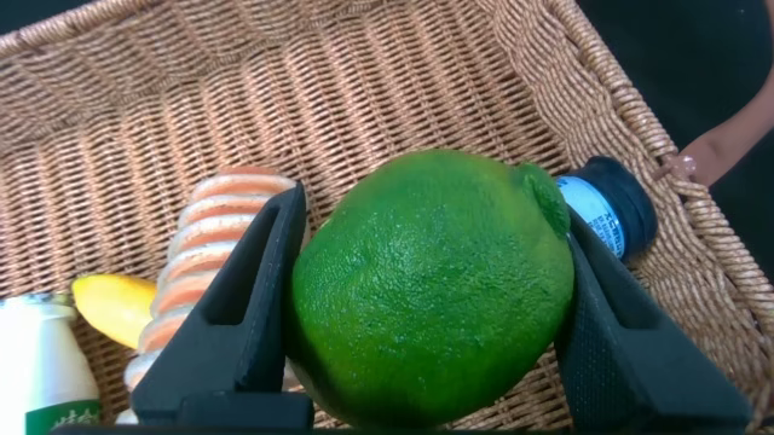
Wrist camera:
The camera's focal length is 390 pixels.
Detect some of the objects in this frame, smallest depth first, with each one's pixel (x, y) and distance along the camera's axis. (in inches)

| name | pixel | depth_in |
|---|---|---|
| blue bottle with black cap | [602, 192] | 6.9 |
| white bottle | [47, 383] | 7.2 |
| yellow banana | [117, 306] | 7.7 |
| woven wicker basket | [111, 111] | 10.5 |

